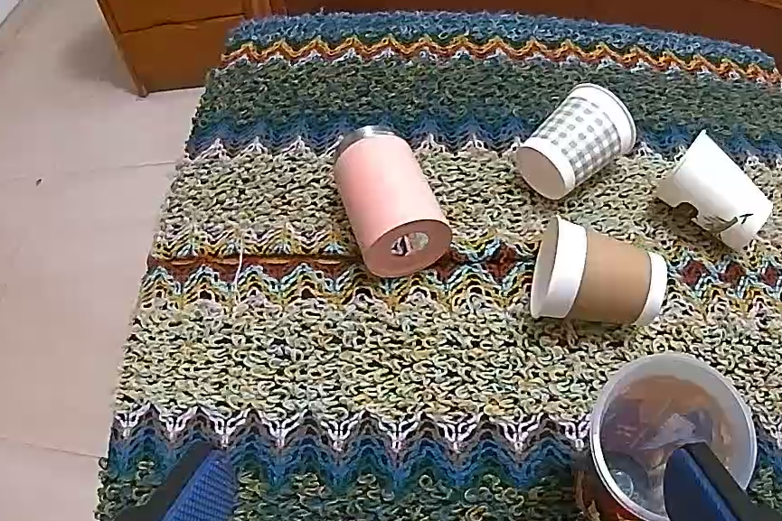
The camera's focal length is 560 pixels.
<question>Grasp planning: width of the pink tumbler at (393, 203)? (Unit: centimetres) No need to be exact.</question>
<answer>6 centimeters</answer>
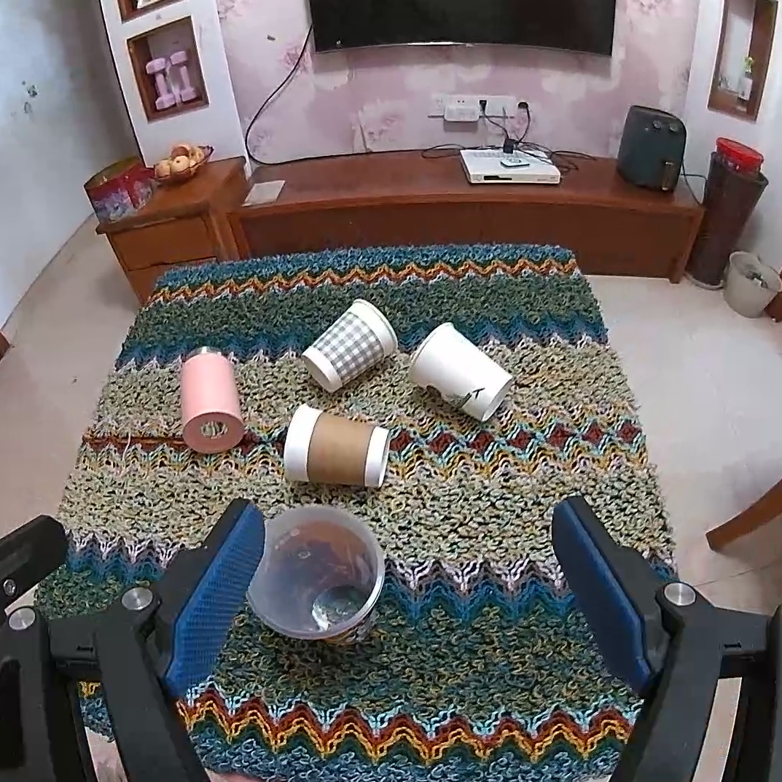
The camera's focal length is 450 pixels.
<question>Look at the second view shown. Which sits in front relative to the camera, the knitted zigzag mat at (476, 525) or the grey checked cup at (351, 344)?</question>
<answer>The knitted zigzag mat</answer>
